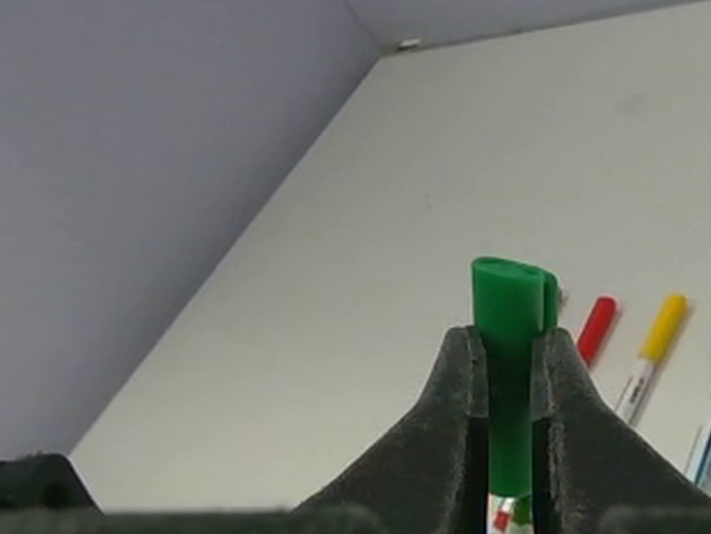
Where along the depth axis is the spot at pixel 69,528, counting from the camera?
1.5 in.
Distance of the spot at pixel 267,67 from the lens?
36.2 in.
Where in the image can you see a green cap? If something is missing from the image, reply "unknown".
510,354
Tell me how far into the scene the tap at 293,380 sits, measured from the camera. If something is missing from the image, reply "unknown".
unknown
